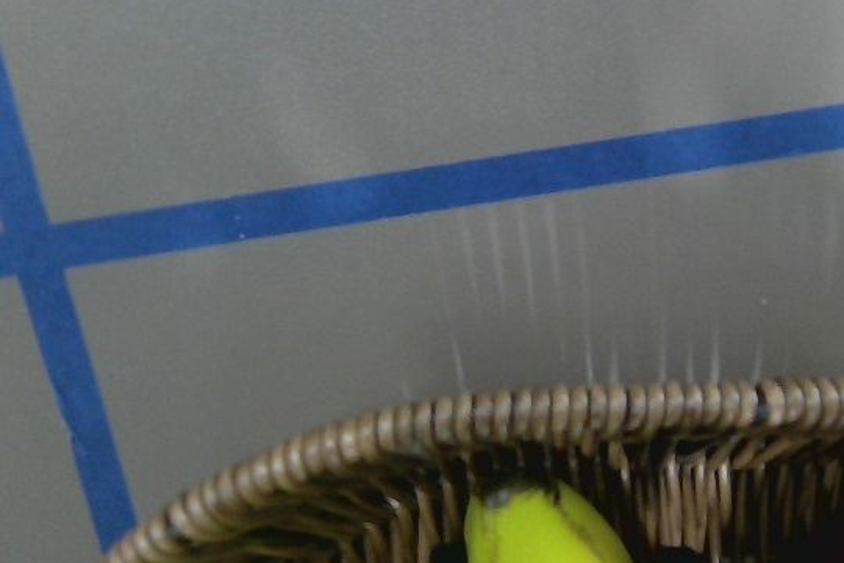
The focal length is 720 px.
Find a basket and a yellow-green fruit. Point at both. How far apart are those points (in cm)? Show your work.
Basket: at (730, 468), depth ~ 15.9 cm
Yellow-green fruit: at (525, 523), depth ~ 11.8 cm
Gap in the image plane ~ 4.7 cm
Depth gap = 15.9 - 11.8 = 4.1 cm
Distance = sqrt(gap in the image plane**2 + depth gap**2) = sqrt(4.7**2 + 4.1**2) = 6.2 cm
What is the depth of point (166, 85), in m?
0.147
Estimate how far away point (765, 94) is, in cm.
15.4
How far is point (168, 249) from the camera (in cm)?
15.4
